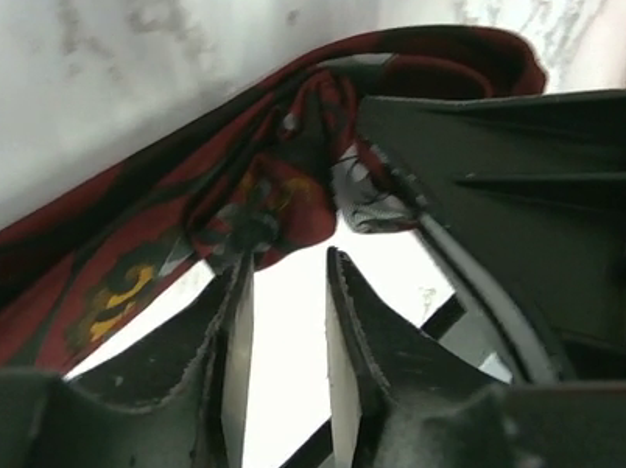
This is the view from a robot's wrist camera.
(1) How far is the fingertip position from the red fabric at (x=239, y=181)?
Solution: I estimate 1.2 inches.
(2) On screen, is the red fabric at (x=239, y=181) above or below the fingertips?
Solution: The red fabric at (x=239, y=181) appears above the fingertips in the 2D image.
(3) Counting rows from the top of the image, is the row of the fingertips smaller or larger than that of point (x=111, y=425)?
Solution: The row number is smaller for the fingertips.
